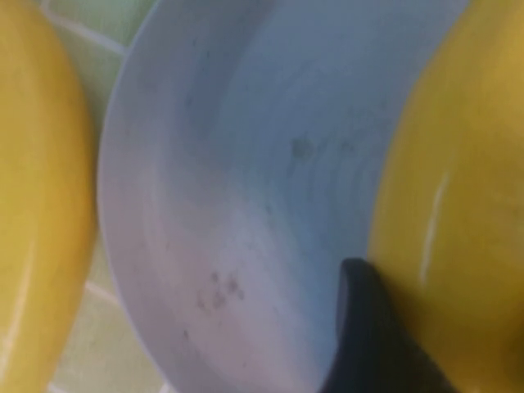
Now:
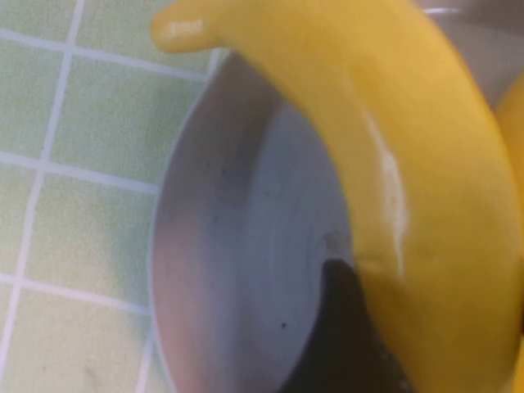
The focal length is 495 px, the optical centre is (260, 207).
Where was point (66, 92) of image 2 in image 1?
out of view
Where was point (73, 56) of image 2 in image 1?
out of view
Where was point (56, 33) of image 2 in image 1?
out of view
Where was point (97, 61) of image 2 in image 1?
out of view
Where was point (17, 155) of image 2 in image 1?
out of view
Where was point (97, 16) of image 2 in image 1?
out of view
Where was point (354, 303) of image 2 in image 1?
on the gripper
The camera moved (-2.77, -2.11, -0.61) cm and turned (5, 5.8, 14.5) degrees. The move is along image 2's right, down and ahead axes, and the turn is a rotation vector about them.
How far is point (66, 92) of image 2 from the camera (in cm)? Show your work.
Match in image 1: out of view, so can't triangulate
Estimated depth ≈ 19.7 cm
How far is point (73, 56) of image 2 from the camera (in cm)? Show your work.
Match in image 1: out of view, so can't triangulate
Estimated depth ≈ 19.8 cm
